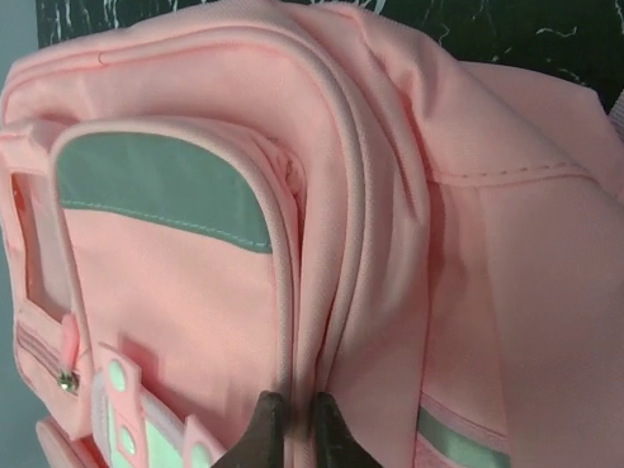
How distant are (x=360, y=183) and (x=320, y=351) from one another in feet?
0.158

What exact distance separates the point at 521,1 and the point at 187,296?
0.493 feet

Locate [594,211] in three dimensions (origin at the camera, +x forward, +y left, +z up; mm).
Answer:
(129, -73, 6)

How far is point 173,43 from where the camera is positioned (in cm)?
15.9

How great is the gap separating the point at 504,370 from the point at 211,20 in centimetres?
13.2

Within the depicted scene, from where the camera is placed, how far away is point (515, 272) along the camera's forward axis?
0.444 ft

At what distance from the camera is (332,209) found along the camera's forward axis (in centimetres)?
13.3

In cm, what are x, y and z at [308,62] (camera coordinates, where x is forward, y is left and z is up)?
(13.0, 0.1, 4.4)

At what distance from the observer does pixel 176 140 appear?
0.146 metres

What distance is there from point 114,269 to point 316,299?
98 mm

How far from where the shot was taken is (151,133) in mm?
151

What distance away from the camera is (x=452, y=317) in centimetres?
14.7

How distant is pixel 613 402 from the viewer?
12.8 cm

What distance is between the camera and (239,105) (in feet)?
0.493

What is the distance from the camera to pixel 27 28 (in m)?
0.605

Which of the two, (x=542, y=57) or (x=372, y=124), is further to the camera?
(x=542, y=57)

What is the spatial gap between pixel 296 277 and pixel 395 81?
0.059 metres

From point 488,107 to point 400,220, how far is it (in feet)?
0.121

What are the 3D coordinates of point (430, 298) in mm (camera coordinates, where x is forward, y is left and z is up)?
(149, -36, -20)

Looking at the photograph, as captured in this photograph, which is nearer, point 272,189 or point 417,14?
point 272,189
